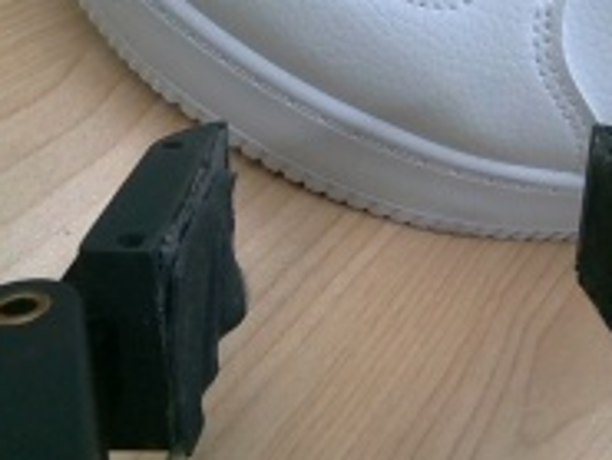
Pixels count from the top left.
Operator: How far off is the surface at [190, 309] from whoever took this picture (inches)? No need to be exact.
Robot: approximately 3 in
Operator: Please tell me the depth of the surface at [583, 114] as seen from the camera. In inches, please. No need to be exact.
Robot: approximately 5 in
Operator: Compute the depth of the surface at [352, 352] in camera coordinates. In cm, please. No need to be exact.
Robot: approximately 15 cm
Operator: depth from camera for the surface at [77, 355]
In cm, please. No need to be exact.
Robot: approximately 7 cm
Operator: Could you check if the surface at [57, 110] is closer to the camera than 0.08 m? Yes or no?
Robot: no
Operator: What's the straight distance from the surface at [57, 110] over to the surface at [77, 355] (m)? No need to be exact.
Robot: approximately 0.10 m
